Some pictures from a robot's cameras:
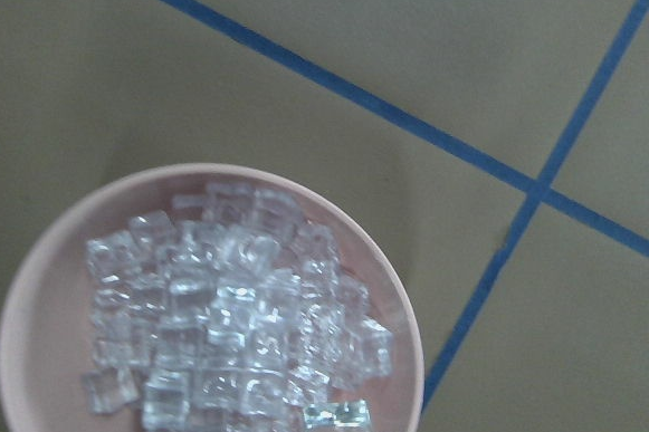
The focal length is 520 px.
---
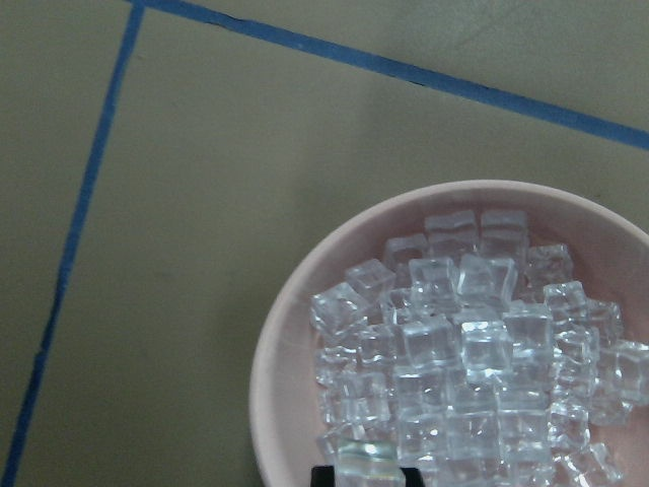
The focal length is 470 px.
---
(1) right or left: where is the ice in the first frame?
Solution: left
